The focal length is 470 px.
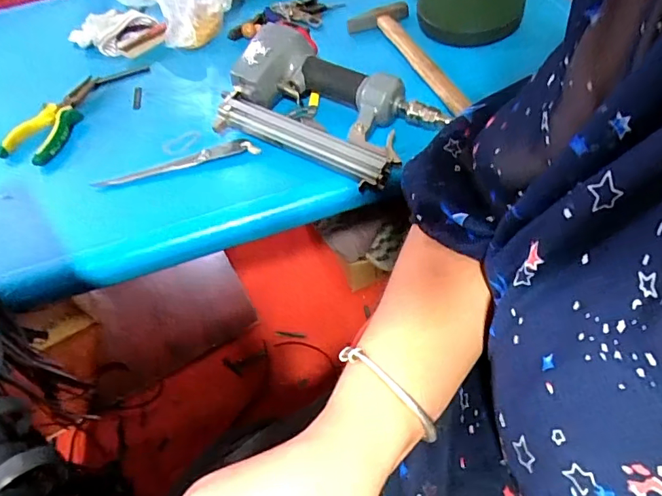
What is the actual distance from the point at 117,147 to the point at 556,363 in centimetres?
56.3

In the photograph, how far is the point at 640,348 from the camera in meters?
0.157

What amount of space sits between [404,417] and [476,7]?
0.552 m

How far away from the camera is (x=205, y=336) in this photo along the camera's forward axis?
1.043m

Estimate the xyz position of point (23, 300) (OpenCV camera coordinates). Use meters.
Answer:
(-0.304, 0.052, 0.489)

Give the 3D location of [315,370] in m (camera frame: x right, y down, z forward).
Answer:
(-0.028, 0.244, 0.941)

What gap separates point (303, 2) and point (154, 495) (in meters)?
0.869

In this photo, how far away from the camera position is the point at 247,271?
1060mm

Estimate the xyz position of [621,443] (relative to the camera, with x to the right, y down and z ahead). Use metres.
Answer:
(0.109, 0.073, 0.169)

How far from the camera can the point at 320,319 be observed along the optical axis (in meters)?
1.099

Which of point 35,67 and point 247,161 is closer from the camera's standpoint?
point 247,161

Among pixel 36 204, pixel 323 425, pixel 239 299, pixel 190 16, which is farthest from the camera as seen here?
pixel 239 299

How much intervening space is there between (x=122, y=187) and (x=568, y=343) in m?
0.503

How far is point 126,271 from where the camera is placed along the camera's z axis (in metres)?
0.497

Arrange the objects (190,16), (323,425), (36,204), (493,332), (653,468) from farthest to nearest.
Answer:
(190,16) > (36,204) > (493,332) > (323,425) > (653,468)

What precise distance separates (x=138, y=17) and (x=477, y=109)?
599mm

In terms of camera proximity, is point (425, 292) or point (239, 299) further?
point (239, 299)

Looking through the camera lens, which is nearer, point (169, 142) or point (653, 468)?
point (653, 468)

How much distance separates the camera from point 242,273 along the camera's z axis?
1.059m

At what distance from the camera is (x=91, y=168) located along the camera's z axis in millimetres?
565

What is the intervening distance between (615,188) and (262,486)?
186 millimetres

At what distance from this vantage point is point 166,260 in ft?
1.641

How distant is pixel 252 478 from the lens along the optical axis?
200mm
